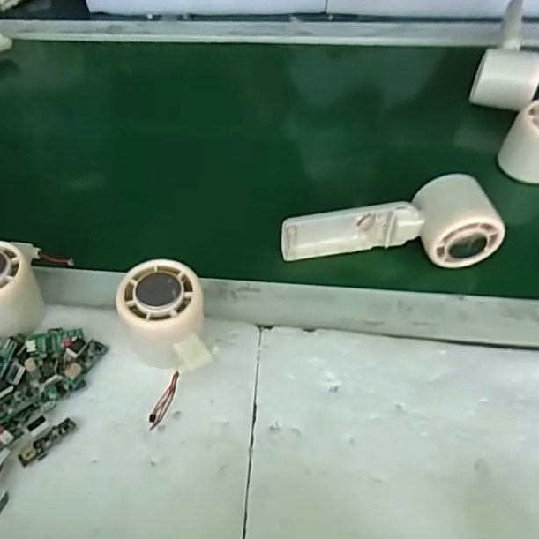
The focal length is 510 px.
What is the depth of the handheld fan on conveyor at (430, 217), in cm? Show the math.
Endpoints: (284, 260), (492, 203)
Actual size ≈ 17.9 cm
Size in pixels = √((492 - 284)² + (260 - 203)²) = 216 px
Depth = focal length · actual size / size in pixels = 510 · 17.9 / 216 = 42.3 cm
